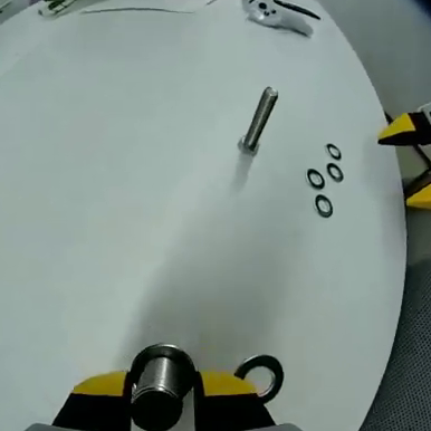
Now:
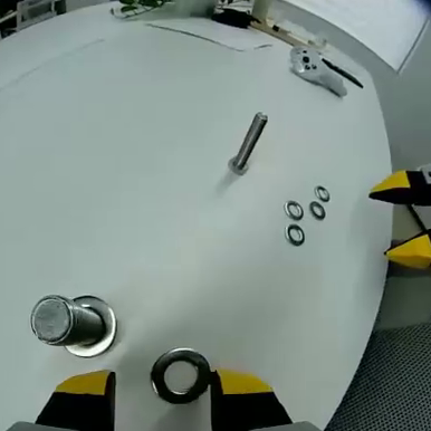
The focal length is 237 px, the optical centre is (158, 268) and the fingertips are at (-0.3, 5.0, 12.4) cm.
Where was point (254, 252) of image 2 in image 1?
[293, 237]
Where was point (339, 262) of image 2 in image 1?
[367, 220]
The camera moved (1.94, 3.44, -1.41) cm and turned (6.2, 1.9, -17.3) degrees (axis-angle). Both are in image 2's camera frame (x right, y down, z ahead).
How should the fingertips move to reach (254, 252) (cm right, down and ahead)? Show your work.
Match in image 1: (293, 237)
Lens distortion: large, but it has little effect on this depth
Corrected for the turn = (293, 237) rotated by (-6.2, -1.9, 17.3) degrees = (282, 302)
Shift in y = 302 - 252 = 50 px
Pixels from centre = 302 - 268 = 34 px
Depth = (focal length * move down - pixels from centre * move ahead) / shift = (237 * 3.44 - 34 * (-1.41)) / 50 = (815.28 - (-47.94)) / 50 = 863.22 / 50 = 17.3 cm
Right of the camera: about 7.4 cm
Down from the camera: about -1.2 cm
From the fingertips = (right, down, depth) - fingertips = (7.4, -1.2, 17.3) - (-0.3, 5.0, 12.4) = (7.7, -6.2, 4.9) cm
If I closed now, would that point be between the fingertips? no
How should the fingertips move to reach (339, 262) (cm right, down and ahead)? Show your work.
Match in image 1: (367, 220)
Lens distortion: too large to triangulate
Depth by eye: about 16.6 cm
Right of the camera: about 16.2 cm
Down from the camera: about -0.5 cm
From the fingertips = (right, down, depth) - fingertips = (16.2, -0.5, 16.6) - (-0.3, 5.0, 12.4) = (16.5, -5.5, 4.2) cm
If I closed now, would that point be between the fingertips? no
